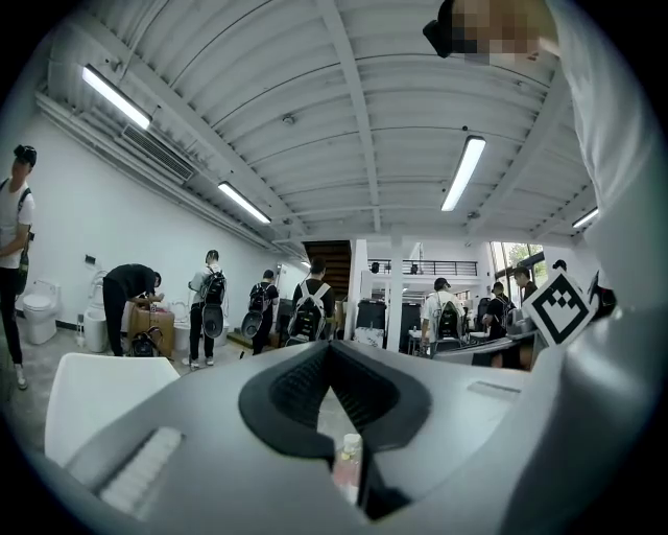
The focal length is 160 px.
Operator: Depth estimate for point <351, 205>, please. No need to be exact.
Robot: 2.8 meters
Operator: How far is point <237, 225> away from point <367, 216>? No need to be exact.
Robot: 2.9 meters
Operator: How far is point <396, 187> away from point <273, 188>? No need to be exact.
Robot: 2.0 meters
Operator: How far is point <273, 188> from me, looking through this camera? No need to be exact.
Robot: 2.5 meters
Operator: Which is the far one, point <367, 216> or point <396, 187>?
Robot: point <367, 216>
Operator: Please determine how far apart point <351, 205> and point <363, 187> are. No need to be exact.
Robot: 0.5 meters
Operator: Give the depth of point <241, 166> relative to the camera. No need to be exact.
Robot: 1.9 meters
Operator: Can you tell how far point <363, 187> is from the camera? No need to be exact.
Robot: 2.3 meters
